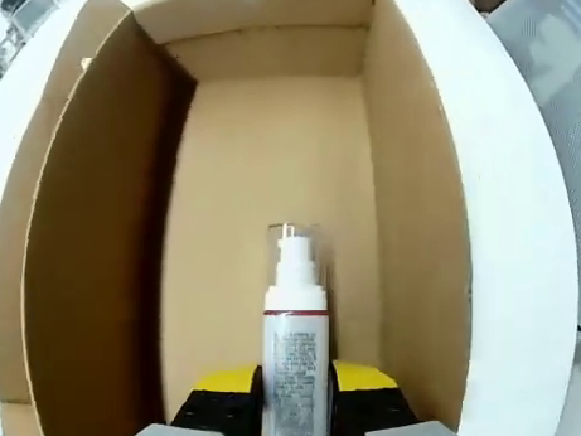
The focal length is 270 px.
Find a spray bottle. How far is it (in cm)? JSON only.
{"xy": [295, 373], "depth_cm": 9.9}
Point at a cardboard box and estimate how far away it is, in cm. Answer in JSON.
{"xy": [290, 109], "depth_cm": 16.6}
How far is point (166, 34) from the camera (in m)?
0.118
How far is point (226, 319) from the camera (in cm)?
14.7
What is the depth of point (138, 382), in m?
0.130
